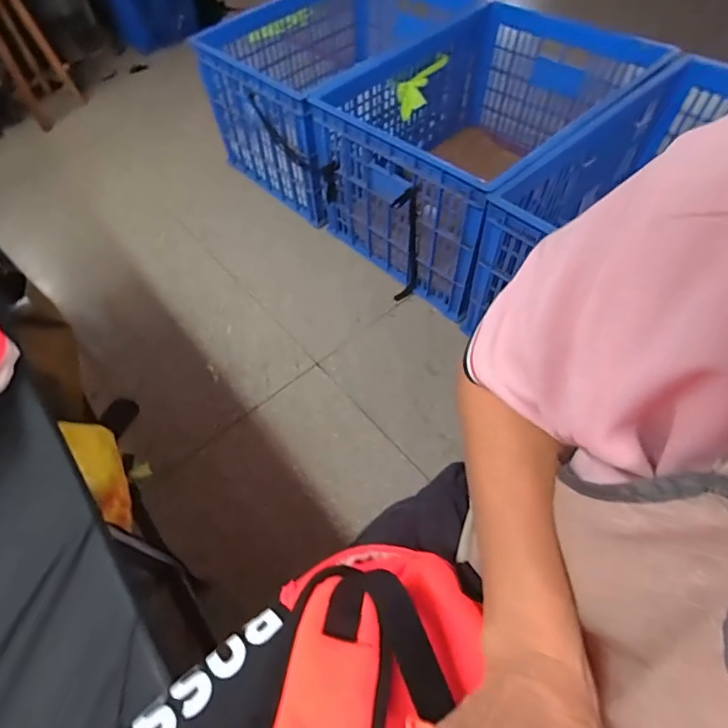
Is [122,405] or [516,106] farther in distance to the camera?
[516,106]

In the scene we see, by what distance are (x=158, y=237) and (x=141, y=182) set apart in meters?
0.580

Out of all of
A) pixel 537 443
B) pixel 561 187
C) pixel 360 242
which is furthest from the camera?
pixel 360 242

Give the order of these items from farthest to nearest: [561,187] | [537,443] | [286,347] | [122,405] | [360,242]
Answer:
[360,242]
[286,347]
[561,187]
[122,405]
[537,443]

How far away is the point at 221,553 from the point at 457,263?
0.929m

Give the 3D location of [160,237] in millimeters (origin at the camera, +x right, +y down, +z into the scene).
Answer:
(-772, -482, 1655)

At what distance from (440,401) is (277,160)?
39.38 inches

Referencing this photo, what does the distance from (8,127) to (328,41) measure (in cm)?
153.8

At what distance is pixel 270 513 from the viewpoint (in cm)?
110.8

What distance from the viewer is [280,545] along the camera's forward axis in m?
1.071

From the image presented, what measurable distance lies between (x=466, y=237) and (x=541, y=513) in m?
0.975

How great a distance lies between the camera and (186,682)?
12.78 inches

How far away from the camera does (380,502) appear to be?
114.9 centimetres

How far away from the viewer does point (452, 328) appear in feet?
4.675

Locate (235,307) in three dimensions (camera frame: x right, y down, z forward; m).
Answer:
(-0.425, -0.190, 1.472)

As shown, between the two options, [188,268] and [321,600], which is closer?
[321,600]

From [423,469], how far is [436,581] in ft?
2.728

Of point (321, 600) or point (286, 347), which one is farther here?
point (286, 347)

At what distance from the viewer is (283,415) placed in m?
1.234

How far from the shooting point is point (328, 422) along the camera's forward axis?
1.235 meters

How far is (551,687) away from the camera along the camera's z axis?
0.841 ft

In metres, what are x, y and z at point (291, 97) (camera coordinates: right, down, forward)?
(-0.212, -0.764, 1.264)

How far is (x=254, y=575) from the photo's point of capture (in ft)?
3.351
